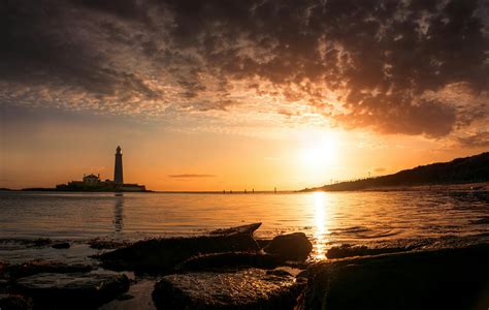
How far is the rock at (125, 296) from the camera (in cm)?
782.8
